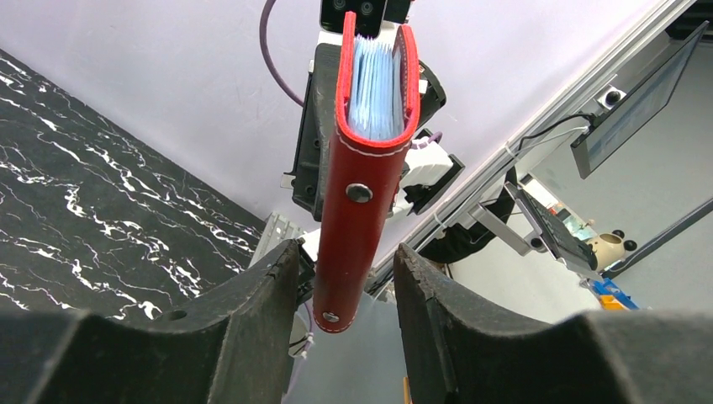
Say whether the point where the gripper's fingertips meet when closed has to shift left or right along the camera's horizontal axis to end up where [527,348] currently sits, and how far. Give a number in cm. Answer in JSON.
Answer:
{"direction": "right", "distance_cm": 2.4}

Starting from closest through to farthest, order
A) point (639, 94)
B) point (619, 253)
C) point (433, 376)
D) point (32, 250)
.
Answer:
point (433, 376) → point (32, 250) → point (639, 94) → point (619, 253)

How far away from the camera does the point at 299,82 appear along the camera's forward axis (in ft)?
2.303

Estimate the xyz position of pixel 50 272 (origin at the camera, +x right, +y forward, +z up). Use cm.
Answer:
(-36.4, 43.5, -8.1)

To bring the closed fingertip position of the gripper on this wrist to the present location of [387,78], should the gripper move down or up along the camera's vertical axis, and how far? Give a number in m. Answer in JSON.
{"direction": "up", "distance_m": 0.054}

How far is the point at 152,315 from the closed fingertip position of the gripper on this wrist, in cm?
44.2

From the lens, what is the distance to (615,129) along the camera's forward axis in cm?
64.7

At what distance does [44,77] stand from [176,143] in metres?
0.250

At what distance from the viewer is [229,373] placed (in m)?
0.065

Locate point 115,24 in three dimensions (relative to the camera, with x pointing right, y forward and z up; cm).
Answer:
(-43.1, 65.9, 33.2)

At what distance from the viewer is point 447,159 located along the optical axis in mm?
562

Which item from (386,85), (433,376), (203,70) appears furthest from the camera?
(203,70)

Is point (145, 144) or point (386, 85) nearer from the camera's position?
point (386, 85)

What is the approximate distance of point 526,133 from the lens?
28.29 inches

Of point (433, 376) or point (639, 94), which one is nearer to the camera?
point (433, 376)

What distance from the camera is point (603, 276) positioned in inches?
99.67

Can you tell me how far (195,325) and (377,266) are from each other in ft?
2.802

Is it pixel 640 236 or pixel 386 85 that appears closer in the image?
pixel 386 85

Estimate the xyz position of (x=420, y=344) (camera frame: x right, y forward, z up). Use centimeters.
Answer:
(1.8, 9.0, -3.5)

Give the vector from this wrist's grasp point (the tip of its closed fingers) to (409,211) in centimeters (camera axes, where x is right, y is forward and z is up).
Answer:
(10.1, 46.2, 0.7)

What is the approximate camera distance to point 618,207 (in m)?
2.789

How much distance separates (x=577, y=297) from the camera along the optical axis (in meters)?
2.416

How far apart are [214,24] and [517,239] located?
78.3 cm

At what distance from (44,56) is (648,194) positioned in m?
3.424

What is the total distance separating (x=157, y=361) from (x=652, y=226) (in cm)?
324.7

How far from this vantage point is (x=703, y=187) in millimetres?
2382

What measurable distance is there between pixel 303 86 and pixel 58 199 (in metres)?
0.440
